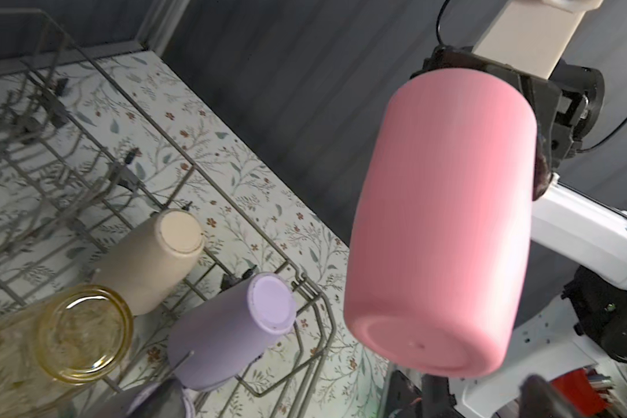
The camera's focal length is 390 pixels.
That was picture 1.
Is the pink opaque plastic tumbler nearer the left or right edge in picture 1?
Right.
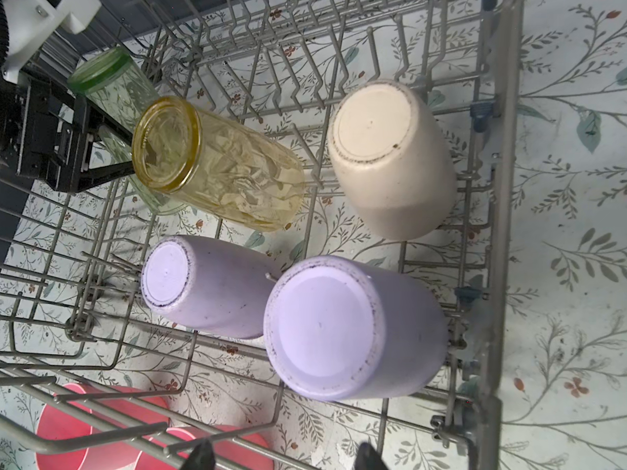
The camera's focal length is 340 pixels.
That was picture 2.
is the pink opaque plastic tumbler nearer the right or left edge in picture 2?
Left.
